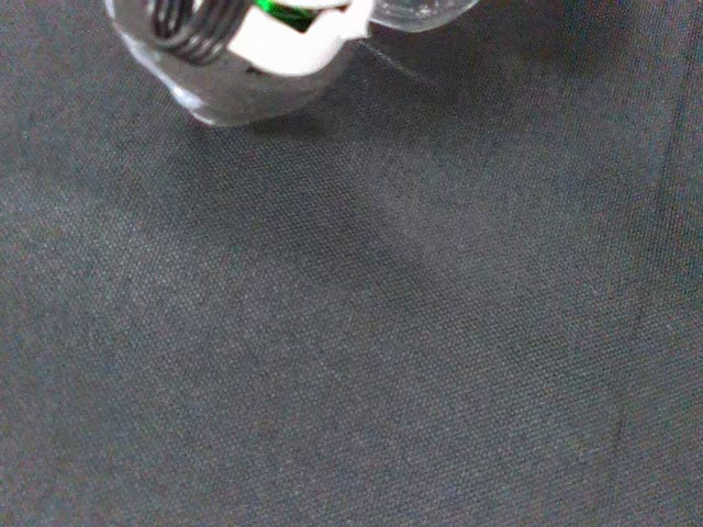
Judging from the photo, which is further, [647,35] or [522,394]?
[647,35]

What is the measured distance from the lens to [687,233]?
136 mm

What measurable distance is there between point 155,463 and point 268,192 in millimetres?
52

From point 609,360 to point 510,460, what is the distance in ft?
0.089

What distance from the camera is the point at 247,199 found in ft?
0.417

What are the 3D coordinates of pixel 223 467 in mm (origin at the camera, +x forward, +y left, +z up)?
(113, 22, -34)

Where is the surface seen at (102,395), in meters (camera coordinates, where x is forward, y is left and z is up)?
(0.114, 0.042, -0.022)

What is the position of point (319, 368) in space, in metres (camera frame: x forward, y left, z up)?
(0.119, 0.006, -0.019)

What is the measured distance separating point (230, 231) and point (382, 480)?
0.172ft

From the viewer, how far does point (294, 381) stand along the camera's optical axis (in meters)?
0.118

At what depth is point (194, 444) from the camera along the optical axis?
11.3 cm

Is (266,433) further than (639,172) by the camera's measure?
No

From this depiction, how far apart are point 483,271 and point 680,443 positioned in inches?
1.85

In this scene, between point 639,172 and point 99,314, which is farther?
point 639,172

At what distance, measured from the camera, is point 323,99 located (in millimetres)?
135

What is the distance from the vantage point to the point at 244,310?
4.75 inches

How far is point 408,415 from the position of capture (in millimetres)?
119

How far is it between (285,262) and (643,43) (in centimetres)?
9.4

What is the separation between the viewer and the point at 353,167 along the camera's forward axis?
13.2cm

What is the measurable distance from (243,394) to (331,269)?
0.028 metres

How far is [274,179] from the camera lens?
129 millimetres
